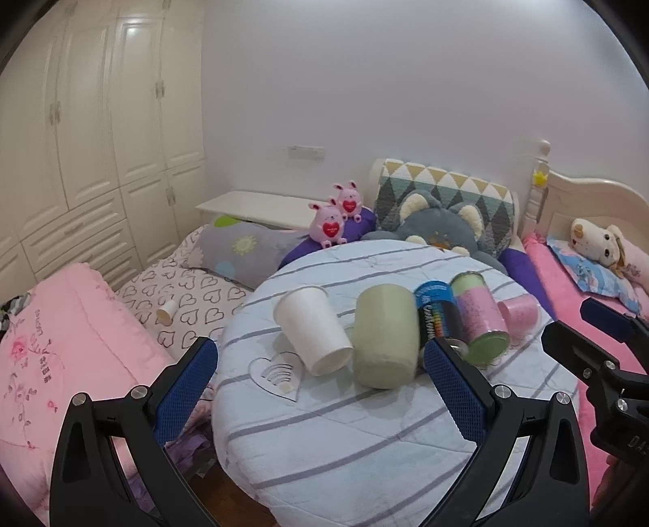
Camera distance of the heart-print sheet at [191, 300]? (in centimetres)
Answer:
98.5 cm
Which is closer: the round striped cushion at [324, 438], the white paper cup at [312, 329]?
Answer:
the round striped cushion
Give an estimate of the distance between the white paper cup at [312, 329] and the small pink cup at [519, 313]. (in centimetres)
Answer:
29.5 cm
